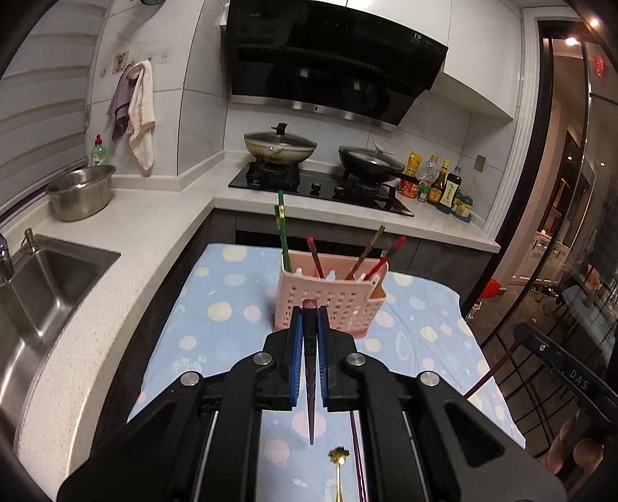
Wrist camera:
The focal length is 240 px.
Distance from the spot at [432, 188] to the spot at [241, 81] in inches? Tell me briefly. Somewhere around 45.3 in.
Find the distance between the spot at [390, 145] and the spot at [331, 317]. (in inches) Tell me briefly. ~46.5 in
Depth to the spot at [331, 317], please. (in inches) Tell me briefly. It's 15.3 in away.
